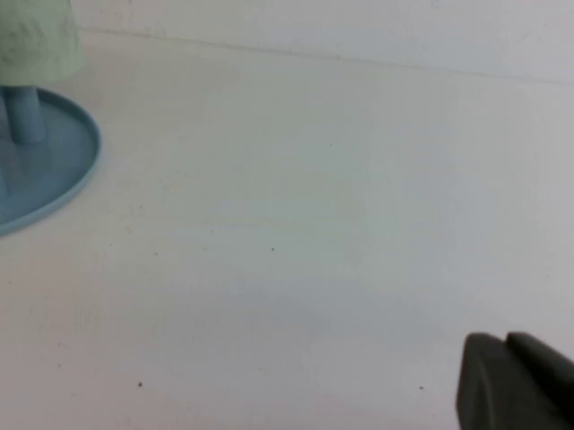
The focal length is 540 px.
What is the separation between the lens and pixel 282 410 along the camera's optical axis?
0.263m

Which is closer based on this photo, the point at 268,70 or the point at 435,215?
the point at 435,215

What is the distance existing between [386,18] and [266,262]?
0.342 metres

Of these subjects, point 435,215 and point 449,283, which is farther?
point 435,215

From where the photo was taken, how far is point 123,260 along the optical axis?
0.324 m

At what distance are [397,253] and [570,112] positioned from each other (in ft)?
0.986

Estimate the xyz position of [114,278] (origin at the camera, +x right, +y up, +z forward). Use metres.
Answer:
(-0.098, -0.029, 0.313)

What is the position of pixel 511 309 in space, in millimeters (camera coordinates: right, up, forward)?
(136, -50, 330)

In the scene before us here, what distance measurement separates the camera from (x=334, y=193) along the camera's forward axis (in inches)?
15.56

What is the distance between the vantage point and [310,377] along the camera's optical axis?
27.8cm

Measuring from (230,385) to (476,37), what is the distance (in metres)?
0.461

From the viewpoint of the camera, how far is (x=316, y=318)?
307mm

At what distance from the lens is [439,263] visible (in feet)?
1.157

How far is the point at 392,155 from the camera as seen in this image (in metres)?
0.442

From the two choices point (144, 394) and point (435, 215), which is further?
point (435, 215)

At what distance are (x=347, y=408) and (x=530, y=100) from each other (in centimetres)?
40.7

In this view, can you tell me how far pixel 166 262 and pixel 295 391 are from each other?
0.112m

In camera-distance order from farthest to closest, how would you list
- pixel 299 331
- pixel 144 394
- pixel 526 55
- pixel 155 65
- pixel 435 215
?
pixel 526 55, pixel 155 65, pixel 435 215, pixel 299 331, pixel 144 394

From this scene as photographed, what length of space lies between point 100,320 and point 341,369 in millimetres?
130

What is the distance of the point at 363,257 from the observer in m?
0.349

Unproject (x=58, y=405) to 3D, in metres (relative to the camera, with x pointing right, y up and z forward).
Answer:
(-0.104, -0.082, 0.252)

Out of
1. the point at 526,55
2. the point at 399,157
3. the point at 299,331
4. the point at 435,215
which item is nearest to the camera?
the point at 299,331

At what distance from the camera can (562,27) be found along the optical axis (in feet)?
1.835
